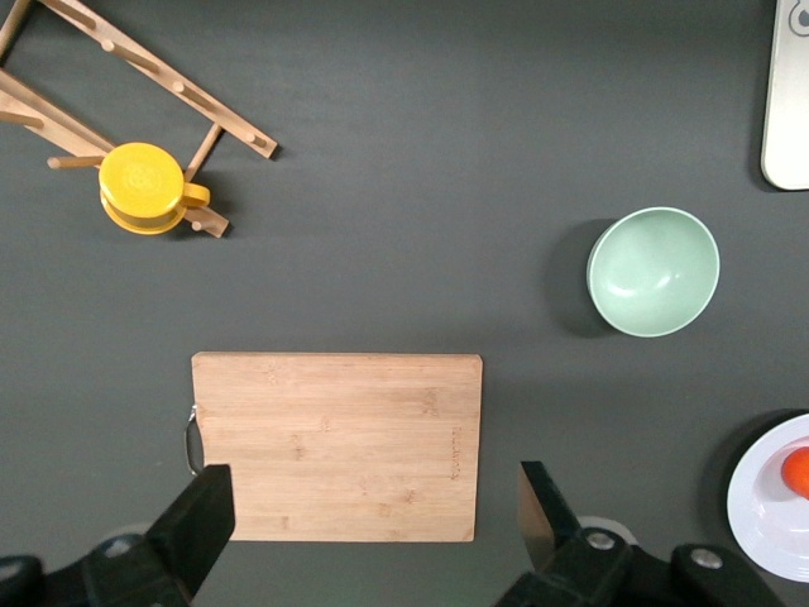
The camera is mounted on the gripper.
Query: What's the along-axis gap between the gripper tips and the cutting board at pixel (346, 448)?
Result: approximately 0.40 m
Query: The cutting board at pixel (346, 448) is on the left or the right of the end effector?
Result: left
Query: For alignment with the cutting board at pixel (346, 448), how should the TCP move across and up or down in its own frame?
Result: left: 0.06 m, down: 0.14 m
